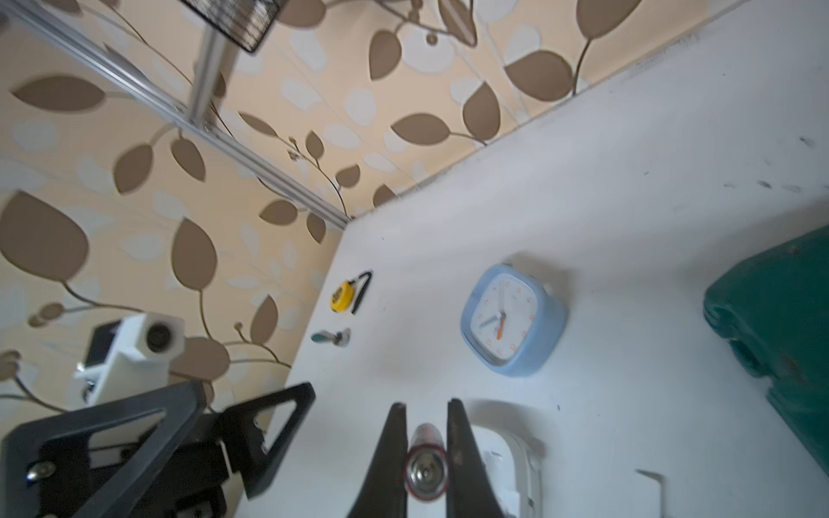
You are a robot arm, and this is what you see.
Query: Let's figure out how wide the pale-blue rounded-square plastic alarm clock near [514, 317] is. Answer in centimetres.
Result: 9.7 cm wide.
Query: between the cylindrical battery near [427, 466] and the pale-blue rounded-square plastic alarm clock near [514, 317] which is further from camera
Result: The pale-blue rounded-square plastic alarm clock sits farther back.
